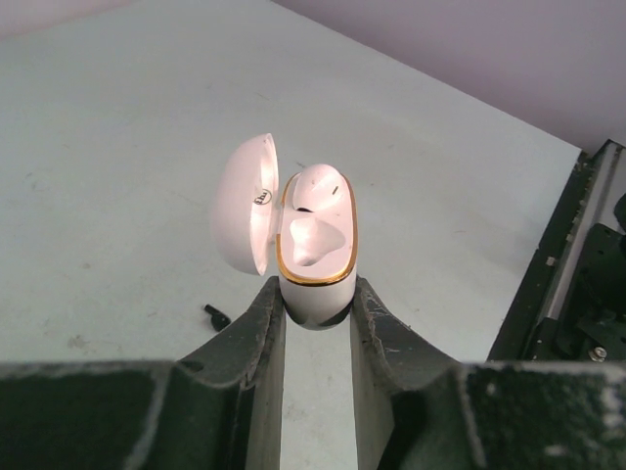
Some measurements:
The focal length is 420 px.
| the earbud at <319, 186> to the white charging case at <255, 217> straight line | 2.7 cm |
